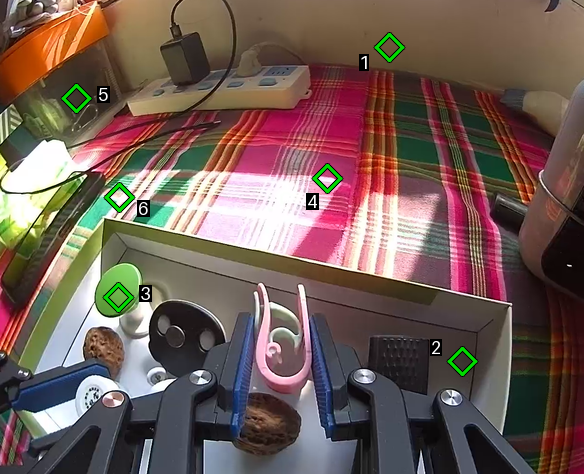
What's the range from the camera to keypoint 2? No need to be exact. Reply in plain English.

Keypoint 2 lies at roughly 117 mm from the camera.

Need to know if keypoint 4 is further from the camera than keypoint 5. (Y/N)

N

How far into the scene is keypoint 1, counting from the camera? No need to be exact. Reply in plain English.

The distance between the lens and keypoint 1 is 309 mm.

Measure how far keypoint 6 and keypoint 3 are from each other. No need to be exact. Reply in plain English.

A string stretched from keypoint 6 to keypoint 3 would measure 143 mm.

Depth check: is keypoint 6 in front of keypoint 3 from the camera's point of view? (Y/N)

N

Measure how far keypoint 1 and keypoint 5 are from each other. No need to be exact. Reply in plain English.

In the real scene, keypoint 1 and keypoint 5 are separated by 489 mm, point to point.

